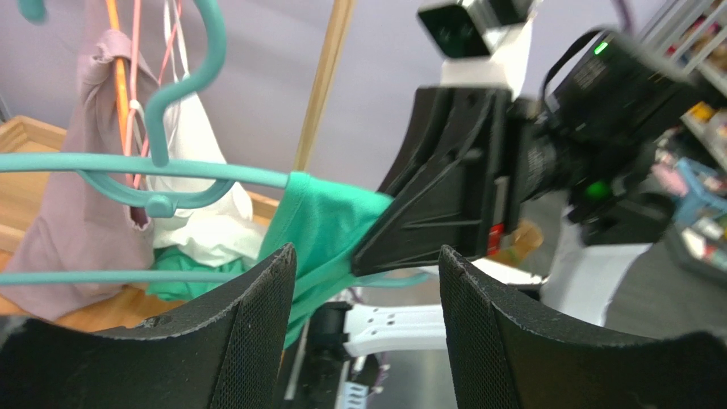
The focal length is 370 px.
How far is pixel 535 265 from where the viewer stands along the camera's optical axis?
2079 mm

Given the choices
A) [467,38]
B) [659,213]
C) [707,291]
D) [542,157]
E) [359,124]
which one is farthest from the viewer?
[707,291]

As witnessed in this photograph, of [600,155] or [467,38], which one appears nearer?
[467,38]

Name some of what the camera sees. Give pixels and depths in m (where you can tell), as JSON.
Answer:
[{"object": "strap", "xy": [320, 218], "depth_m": 0.199}, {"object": "hanger", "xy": [170, 167]}]

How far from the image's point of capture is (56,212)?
535mm

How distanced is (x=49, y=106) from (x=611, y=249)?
959 millimetres

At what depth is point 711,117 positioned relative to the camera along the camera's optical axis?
12.055 ft

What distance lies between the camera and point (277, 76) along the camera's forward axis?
60.9cm

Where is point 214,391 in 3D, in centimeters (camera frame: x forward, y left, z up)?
(7.2, 3.0, -3.6)

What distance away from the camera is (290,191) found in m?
0.19

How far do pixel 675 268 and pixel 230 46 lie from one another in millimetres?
3292

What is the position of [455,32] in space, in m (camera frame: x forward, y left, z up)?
(0.213, -0.050, 0.102)

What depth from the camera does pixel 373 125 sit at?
2.147 feet

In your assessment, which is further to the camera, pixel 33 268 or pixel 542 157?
pixel 33 268

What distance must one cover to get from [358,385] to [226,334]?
61.3 cm

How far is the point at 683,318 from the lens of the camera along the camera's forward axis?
2.32 meters

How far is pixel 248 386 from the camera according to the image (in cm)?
9.1

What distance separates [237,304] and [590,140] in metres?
0.25
